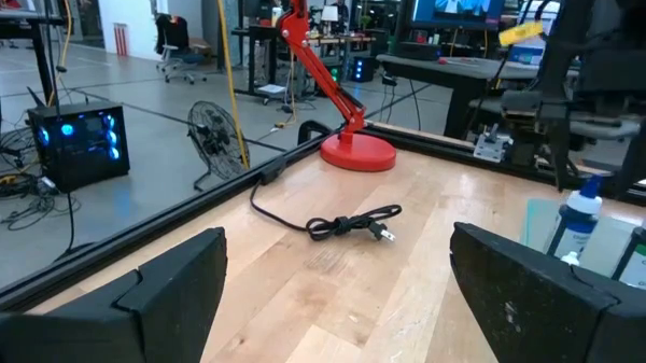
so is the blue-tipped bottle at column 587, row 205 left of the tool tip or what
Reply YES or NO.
NO
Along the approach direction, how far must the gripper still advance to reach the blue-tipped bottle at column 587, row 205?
approx. 20.7 centimeters
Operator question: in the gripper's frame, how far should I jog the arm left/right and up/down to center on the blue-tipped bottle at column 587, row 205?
26.3 centimeters to the right / 8.8 centimeters down
